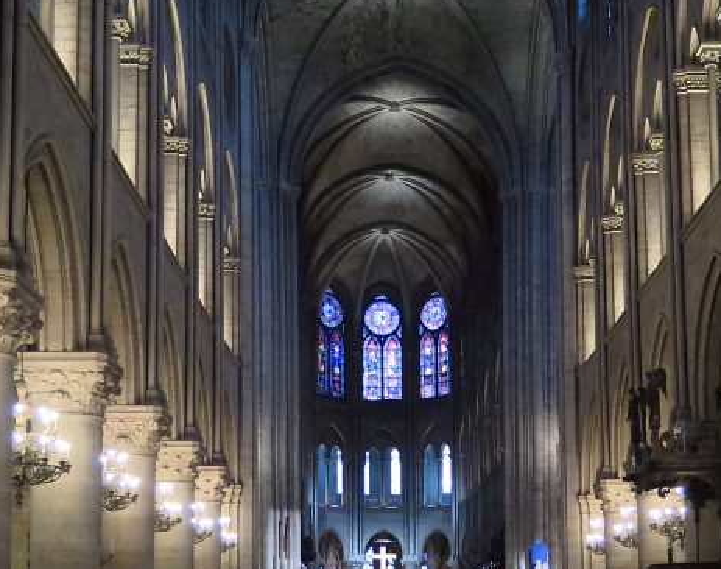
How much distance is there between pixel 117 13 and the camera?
27.9m

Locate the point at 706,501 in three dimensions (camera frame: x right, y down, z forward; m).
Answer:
(5.97, 3.73, 28.33)

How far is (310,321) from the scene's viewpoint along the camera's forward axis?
79.8 metres

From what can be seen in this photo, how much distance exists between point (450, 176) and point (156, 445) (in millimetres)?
41847

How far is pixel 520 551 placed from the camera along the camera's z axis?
191 ft

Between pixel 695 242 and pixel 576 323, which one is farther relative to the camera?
pixel 576 323

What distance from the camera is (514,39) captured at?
54.8m

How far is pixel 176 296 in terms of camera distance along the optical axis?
108ft

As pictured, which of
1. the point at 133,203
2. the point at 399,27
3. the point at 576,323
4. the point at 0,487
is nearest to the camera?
the point at 0,487

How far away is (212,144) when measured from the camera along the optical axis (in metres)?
40.1

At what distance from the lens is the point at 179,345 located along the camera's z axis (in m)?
33.2

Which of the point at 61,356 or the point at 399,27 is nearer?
the point at 61,356

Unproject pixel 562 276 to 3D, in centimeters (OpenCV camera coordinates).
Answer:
(567, -22, 4587)

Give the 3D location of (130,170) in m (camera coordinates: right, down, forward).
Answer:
(-4.11, -2.03, 29.36)

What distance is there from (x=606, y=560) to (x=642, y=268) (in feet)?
29.3

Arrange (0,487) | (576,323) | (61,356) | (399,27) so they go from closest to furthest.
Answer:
(0,487) → (61,356) → (576,323) → (399,27)

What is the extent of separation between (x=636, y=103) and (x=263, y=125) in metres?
23.6

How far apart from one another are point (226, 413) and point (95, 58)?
65.3 feet

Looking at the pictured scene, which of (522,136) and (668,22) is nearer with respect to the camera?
(668,22)

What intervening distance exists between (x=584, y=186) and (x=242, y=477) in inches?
489

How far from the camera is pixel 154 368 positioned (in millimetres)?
28669

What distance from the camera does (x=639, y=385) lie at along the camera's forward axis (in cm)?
3429

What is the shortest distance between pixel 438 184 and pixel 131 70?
41861mm
